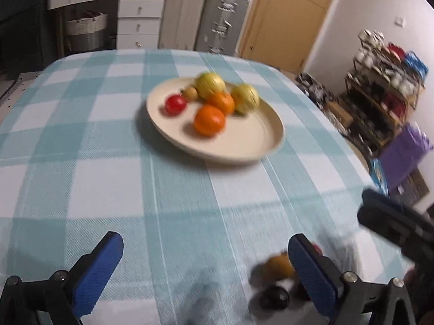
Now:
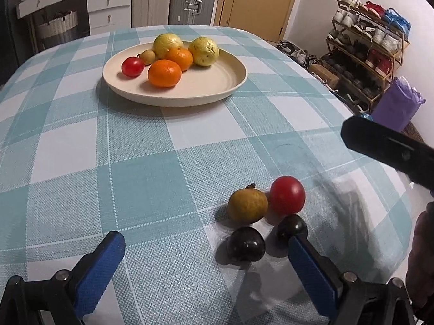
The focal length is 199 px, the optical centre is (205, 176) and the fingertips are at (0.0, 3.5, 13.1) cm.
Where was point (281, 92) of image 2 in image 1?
[309, 150]
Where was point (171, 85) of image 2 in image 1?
[214, 135]
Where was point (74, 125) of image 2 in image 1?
[115, 160]
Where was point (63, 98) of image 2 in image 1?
[99, 122]
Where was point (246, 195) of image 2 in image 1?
[282, 262]
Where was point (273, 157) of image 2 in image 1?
[300, 221]
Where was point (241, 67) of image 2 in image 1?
[279, 123]
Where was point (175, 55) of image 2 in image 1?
[219, 101]
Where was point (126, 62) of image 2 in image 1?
[170, 99]
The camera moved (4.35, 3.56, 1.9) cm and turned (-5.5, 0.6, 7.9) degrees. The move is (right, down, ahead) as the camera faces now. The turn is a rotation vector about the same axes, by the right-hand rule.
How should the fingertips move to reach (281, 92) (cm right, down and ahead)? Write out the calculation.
Same point in image 1: (309, 150)
Lens distortion: too large to triangulate
Depth by eye ≈ 28.7 cm
Right of the camera ≈ 12.3 cm
Down from the camera ≈ -13.8 cm
From the fingertips = (right, down, depth) - fingertips = (12.3, -13.8, 28.7) - (0.0, 3.5, 13.1) = (12.3, -17.3, 15.6) cm
Between the fingers? no
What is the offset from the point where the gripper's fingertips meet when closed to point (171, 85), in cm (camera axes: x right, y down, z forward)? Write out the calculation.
Same point in image 1: (214, 135)
Lens distortion: too large to triangulate
Depth by eye ≈ 22.6 cm
Right of the camera ≈ -4.3 cm
Down from the camera ≈ -11.4 cm
From the fingertips = (right, down, depth) - fingertips = (-4.3, -11.4, 22.6) - (0.0, 3.5, 13.1) = (-4.3, -14.9, 9.5) cm
Between the fingers? no
